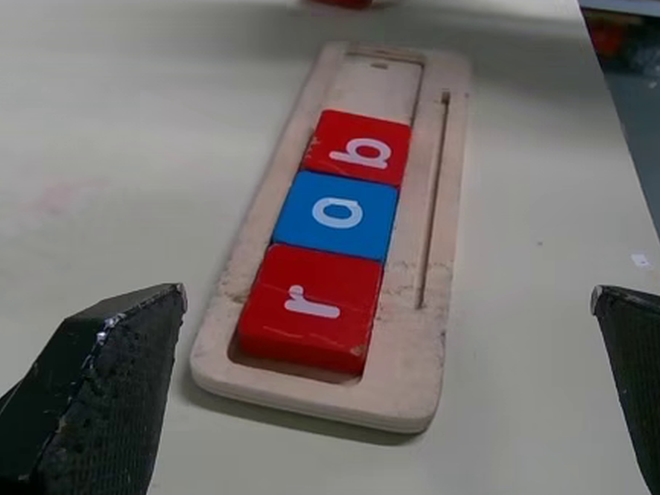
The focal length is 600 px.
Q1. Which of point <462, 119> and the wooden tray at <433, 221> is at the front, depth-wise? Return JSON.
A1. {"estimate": "wooden tray at <433, 221>"}

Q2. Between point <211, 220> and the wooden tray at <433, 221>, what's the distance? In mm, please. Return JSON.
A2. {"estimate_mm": 71}

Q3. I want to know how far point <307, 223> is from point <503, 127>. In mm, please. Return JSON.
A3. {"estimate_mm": 101}

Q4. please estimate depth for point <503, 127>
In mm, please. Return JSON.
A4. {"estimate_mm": 234}

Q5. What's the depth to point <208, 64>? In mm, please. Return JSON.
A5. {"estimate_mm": 259}

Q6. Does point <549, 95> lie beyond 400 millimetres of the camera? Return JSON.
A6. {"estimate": false}

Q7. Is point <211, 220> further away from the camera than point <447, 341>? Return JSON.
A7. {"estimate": true}

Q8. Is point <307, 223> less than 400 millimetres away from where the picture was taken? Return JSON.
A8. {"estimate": true}

